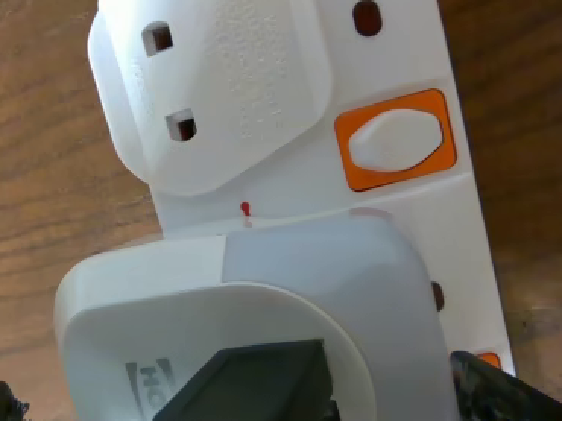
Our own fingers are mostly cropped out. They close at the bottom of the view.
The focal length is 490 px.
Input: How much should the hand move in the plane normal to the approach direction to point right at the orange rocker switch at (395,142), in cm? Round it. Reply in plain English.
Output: The sideways and vertical offset from the gripper's axis to the orange rocker switch at (395,142) is 4 cm to the right and 5 cm up.
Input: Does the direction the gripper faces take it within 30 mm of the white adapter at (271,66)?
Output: no
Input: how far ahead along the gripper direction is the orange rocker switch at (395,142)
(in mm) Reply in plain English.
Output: The along-axis distance from the fingertips to the orange rocker switch at (395,142) works out to 21 mm.
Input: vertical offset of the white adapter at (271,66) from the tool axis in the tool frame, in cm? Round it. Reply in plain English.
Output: In the gripper frame, the vertical correction needed to align with the white adapter at (271,66) is 6 cm up.
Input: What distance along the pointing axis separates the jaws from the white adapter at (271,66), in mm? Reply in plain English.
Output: For the fingertips to be even with the white adapter at (271,66), the arm must advance 26 mm.
